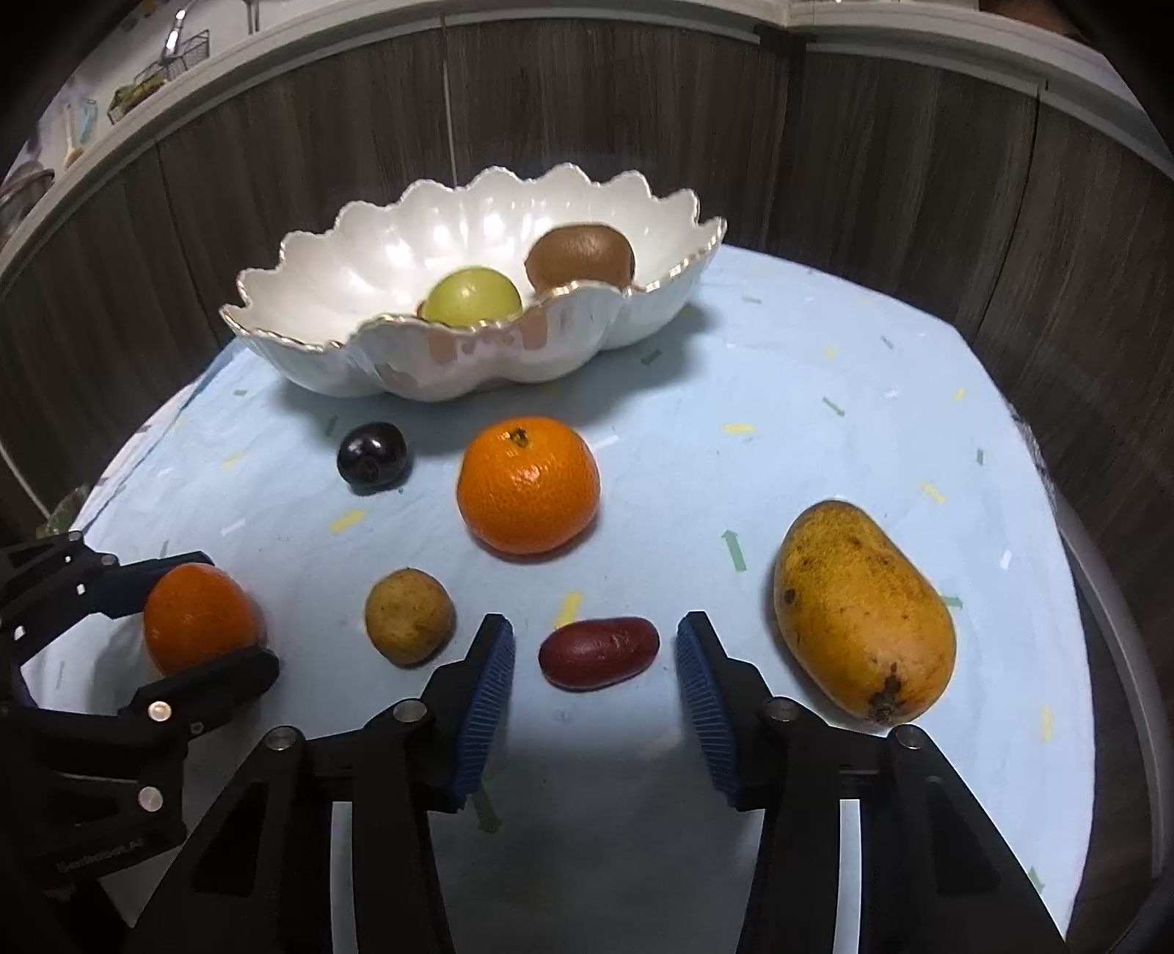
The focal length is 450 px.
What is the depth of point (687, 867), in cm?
8.6
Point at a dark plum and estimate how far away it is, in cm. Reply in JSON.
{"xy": [373, 453], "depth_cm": 15.8}
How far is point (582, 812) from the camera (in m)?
0.10
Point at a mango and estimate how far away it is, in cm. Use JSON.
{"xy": [863, 610], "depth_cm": 9.8}
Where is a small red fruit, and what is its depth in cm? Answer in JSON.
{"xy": [599, 652], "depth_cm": 11.4}
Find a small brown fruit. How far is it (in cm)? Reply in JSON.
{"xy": [409, 615], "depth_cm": 11.4}
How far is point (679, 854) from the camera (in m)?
0.09
